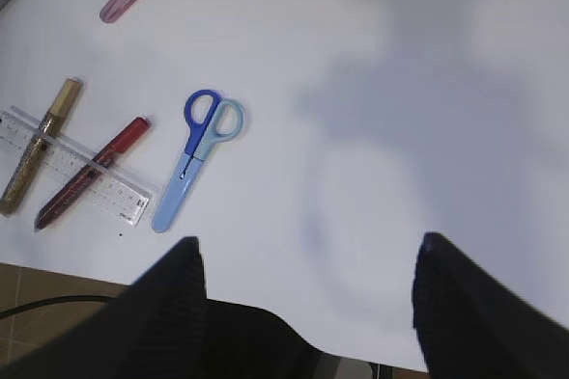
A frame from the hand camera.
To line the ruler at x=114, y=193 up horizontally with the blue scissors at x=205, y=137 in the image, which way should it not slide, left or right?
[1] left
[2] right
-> [1]
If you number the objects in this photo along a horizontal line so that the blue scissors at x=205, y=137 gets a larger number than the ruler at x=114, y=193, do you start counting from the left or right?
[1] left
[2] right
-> [1]
